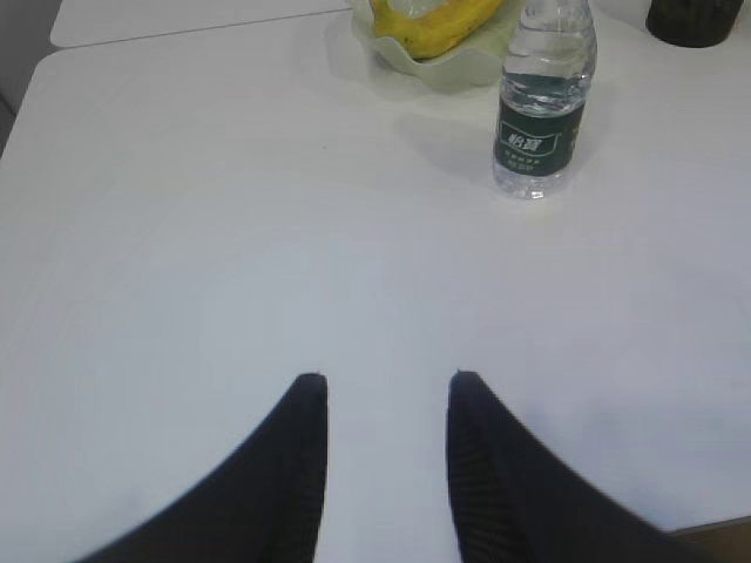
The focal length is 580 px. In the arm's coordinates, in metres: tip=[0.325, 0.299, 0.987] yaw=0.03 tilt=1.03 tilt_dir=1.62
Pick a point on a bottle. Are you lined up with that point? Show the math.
Bottle: pixel (540, 106)
Going straight down, the gripper lands: below the picture
Gap right in the picture ≈ 0.101 m
Gap up in the picture ≈ 0.276 m
Picture right, in the arm's axes = (cos(yaw), sin(yaw)) = (cos(0.03), sin(0.03)) = (1.000, 0.030)
Picture up, in the arm's axes = (-sin(yaw), cos(yaw)) = (-0.030, 1.000)
Move = gap right × picture right + gap up × picture up = 0.101 × (1.000, 0.030) + 0.276 × (-0.030, 1.000) = (0.093, 0.279) m
Target = tip + move = (0.325, 0.299) + (0.093, 0.279) = (0.418, 0.578) m
Distance to move = √(0.093² + 0.279²) = 0.294 m
Lined up (within 0.02 m)? 0.294 ≥ 0.02, so no
